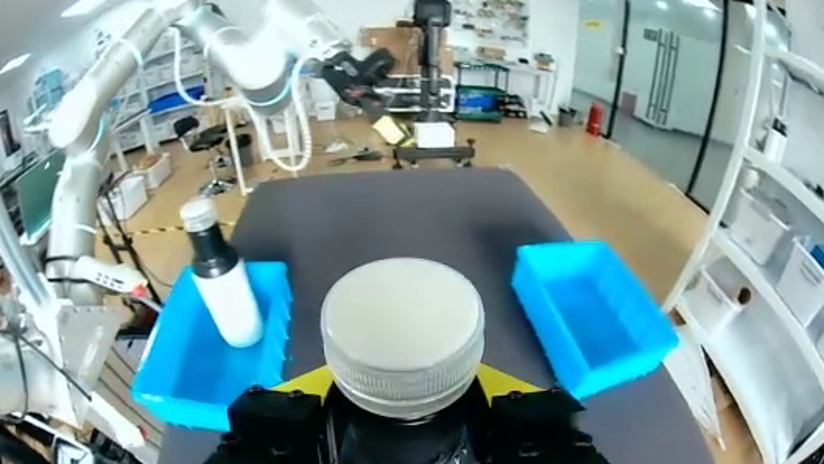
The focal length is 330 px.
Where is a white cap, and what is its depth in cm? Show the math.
Pixel: (402, 319)
Opposite edges: (323, 338), (483, 338)
Size in the image = 483 - 323 = 160 px
Actual size ≈ 3.9 cm
Distance from the camera = focal length × actual size / size in the image = 330 × 3.9 / 160 = 8.0 cm
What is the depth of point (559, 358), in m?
0.364
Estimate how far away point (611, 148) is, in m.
3.460
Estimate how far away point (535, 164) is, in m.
2.852
